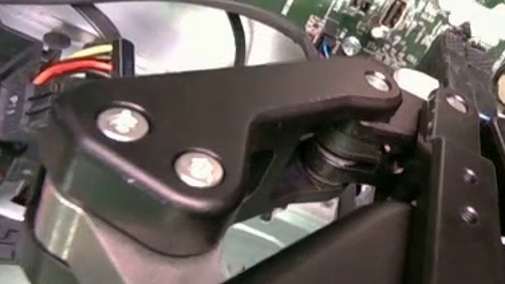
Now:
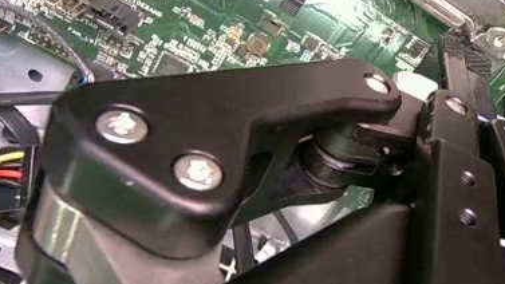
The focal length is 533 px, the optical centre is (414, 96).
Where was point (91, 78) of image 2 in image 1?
out of view
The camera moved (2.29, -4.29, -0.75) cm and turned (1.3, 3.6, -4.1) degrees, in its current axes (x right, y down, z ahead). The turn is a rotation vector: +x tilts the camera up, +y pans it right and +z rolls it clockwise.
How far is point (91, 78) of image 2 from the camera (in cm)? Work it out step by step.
In image 1: out of view, so can't triangulate
Depth by eye ≈ 19.2 cm
